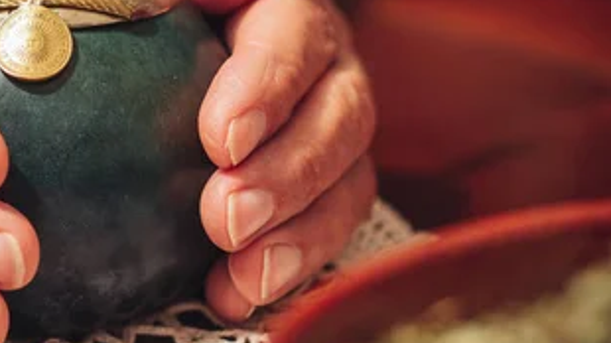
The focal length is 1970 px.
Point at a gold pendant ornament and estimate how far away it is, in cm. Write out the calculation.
Position in the image: (32, 42)
Endpoints: (14, 77), (48, 8)
Size in pixels = √((48 − 14)² + (77 − 8)²) = 77 px
Real size ≈ 1.9 cm
Depth = focal length × real size ÷ size in pixels = 1970 × 1.9 ÷ 77 = 48.6 cm
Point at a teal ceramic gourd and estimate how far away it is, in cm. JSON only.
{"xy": [87, 135], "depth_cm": 48.8}
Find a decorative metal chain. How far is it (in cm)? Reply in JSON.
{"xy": [46, 0], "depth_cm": 49.3}
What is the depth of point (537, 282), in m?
0.372
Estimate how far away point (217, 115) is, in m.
0.500
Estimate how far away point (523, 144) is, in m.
0.671
